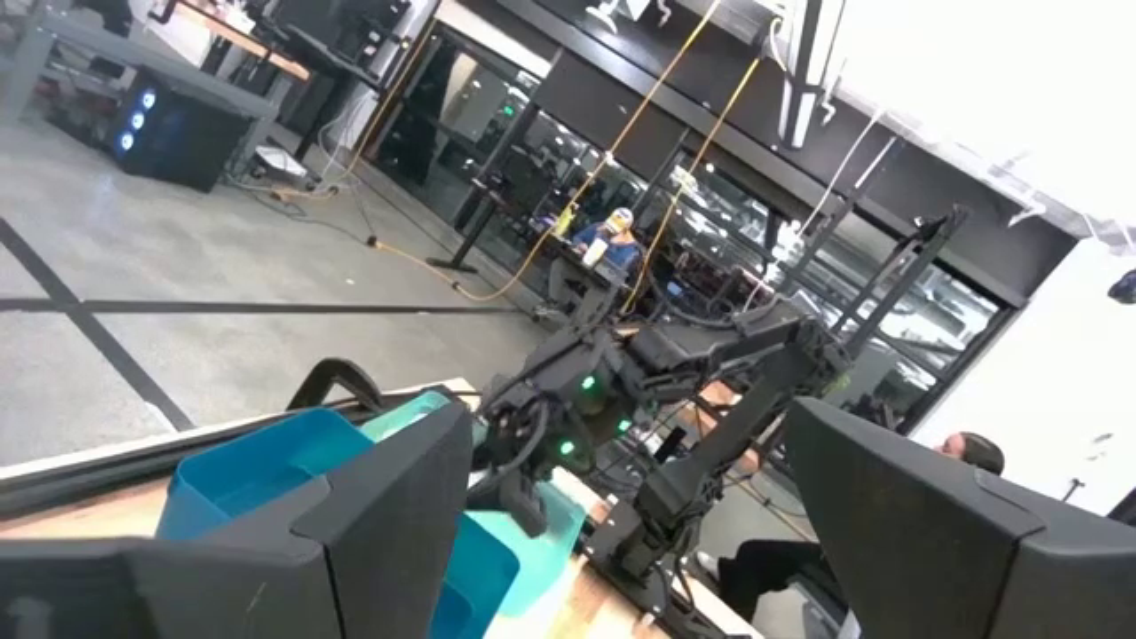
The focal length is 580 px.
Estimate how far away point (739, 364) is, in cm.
60.3
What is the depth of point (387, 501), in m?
0.070
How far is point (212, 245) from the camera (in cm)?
273.4
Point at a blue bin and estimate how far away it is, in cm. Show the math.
Pixel: (226, 480)
Opposite edges: (161, 513), (346, 421)
Apparent size = √((346 - 161)² + (513 - 421)²) = 207 px
Actual size ≈ 18.1 cm
Depth = focal length × actual size / apparent size = 580 × 18.1 / 207 = 50.7 cm
